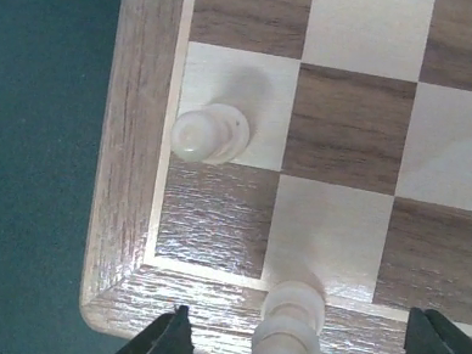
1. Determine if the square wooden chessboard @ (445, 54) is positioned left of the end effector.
no
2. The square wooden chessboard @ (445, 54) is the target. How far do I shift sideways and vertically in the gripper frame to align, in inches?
1.4 in to the right, then 1.8 in up
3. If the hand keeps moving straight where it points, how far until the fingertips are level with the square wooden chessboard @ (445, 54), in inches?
around 2.0 in
